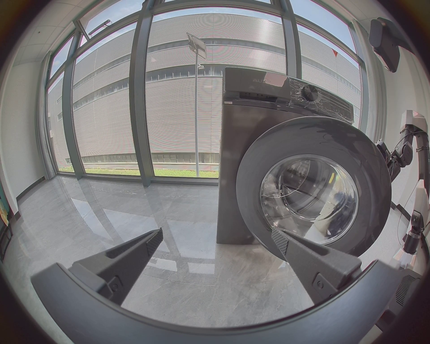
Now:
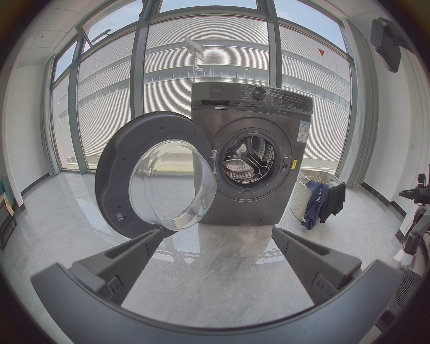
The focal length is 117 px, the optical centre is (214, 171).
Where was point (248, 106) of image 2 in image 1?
[298, 107]
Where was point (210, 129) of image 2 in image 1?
[249, 133]
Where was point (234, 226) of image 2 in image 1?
[258, 244]
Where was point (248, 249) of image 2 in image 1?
[276, 270]
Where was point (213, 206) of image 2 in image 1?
[239, 227]
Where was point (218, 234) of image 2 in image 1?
[242, 256]
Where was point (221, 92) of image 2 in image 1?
[267, 84]
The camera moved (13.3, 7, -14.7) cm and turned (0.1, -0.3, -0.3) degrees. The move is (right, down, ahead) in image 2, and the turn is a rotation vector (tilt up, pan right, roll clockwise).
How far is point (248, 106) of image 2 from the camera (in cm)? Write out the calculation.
Match in image 1: (298, 107)
Lens distortion: too large to triangulate
Depth by eye ≈ 44.8 cm
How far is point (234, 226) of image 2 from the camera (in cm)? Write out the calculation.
Match in image 1: (258, 244)
Lens distortion: too large to triangulate
Depth by eye ≈ 76.1 cm
